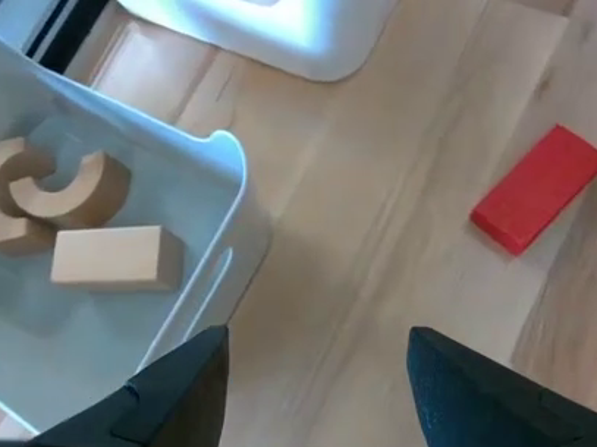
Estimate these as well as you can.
Homework: in the wrist camera image, how far above or below the gripper axis is the red block at 565,161 in mm? Answer: In tool coordinates, the vertical delta from the gripper's pointing axis to the red block at 565,161 is 26 mm up.
Current distance from fingertips to the curved plain wood block at 82,205 in mm? Answer: From the fingertips, the distance to the curved plain wood block at 82,205 comes to 201 mm.
How far does the arm still need to advance before the fingertips are even with the red block at 565,161 in mm? Answer: The along-axis distance from the fingertips to the red block at 565,161 works out to 135 mm.
From the jaws, how far left or right is the red block at 565,161 in mm? Answer: The left-right offset of the red block at 565,161 with respect to the end effector is 125 mm to the right.
